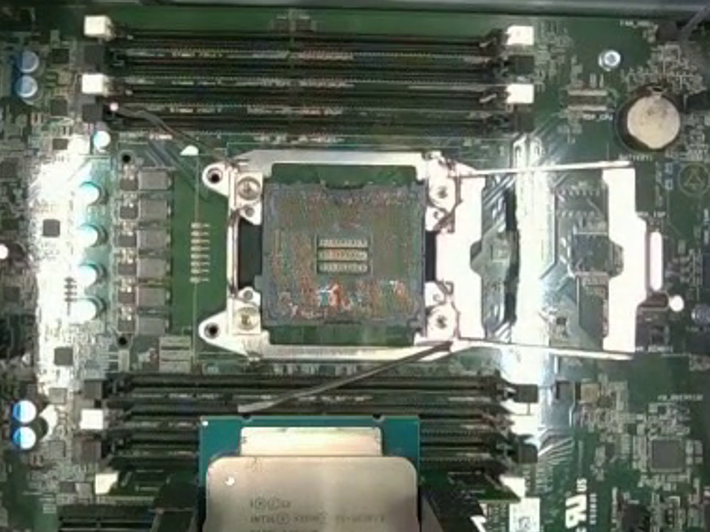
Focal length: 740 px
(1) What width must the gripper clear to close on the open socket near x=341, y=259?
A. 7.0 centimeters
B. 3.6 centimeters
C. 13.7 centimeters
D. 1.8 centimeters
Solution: A. 7.0 centimeters
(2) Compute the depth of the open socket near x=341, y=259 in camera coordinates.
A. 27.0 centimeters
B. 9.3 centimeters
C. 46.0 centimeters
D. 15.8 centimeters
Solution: A. 27.0 centimeters
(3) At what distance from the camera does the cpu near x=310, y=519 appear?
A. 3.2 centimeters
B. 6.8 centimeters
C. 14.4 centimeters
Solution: C. 14.4 centimeters
